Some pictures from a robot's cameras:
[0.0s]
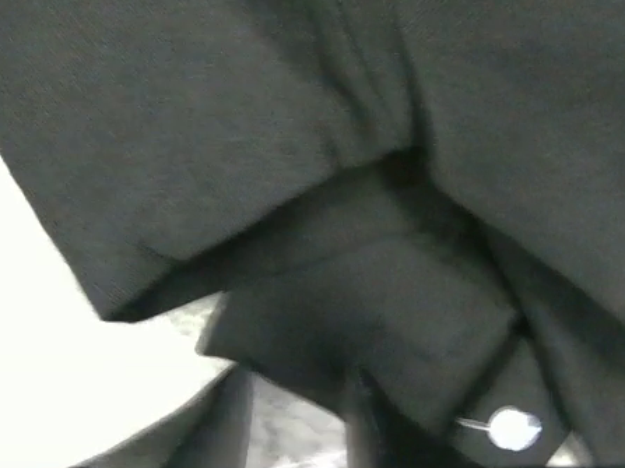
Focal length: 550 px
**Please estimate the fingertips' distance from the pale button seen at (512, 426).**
0.068 m

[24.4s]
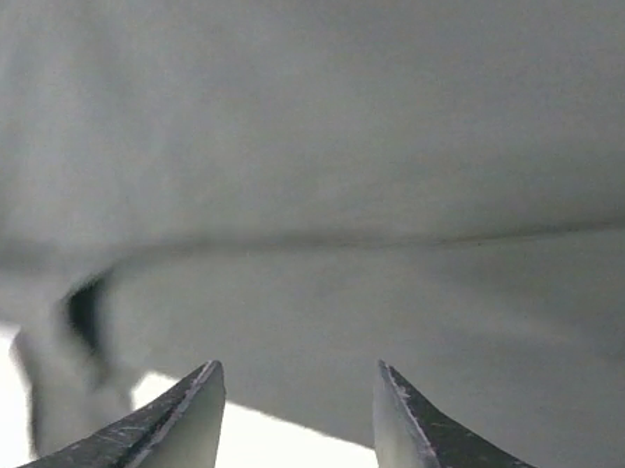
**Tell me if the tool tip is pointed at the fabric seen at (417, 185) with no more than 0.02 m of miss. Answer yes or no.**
No

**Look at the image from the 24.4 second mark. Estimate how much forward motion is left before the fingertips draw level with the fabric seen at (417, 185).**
0.076 m

